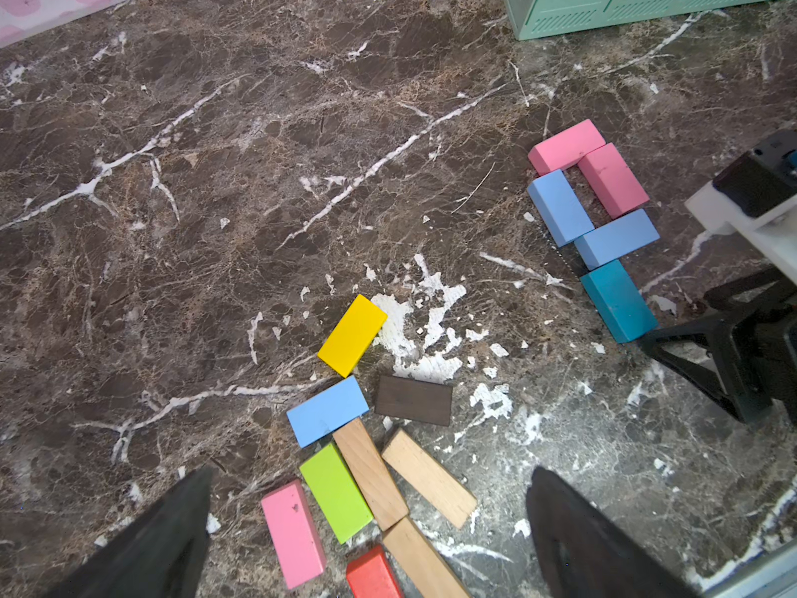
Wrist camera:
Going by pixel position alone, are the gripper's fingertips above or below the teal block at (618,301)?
Below
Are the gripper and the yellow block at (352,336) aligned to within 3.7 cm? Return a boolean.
False
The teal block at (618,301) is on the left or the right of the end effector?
Right
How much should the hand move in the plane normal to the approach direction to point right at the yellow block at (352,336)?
13 mm left, then 64 mm down
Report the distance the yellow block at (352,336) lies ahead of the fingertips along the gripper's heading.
171 mm
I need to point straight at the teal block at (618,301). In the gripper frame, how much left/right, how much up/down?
209 mm right, then 41 mm down
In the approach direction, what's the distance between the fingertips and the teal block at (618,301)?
186 mm
